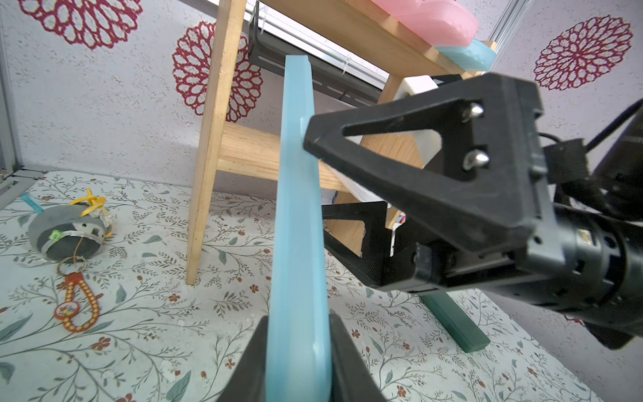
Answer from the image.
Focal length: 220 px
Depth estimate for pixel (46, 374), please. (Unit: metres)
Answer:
It's roughly 0.225 metres from the lens.
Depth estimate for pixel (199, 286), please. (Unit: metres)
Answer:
It's roughly 0.365 metres from the lens.
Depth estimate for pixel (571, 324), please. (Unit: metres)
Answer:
It's roughly 0.583 metres from the lens.
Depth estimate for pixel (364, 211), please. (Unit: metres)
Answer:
It's roughly 0.181 metres from the lens.
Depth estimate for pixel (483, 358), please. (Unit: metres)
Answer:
It's roughly 0.465 metres from the lens.
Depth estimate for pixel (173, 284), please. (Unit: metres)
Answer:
It's roughly 0.352 metres from the lens.
